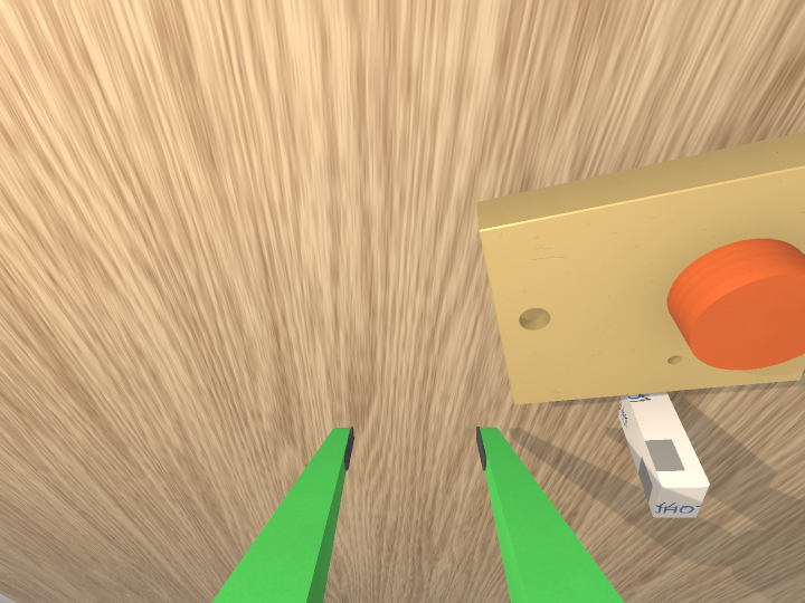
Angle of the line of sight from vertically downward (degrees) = 41
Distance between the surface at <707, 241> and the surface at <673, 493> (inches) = 4.3
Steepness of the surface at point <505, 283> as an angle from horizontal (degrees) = 0
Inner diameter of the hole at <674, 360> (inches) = 0.2
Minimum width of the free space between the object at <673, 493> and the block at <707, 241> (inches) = 0.7
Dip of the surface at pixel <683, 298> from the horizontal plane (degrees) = 90
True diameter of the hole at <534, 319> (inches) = 0.5
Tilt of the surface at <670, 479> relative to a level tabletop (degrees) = 88
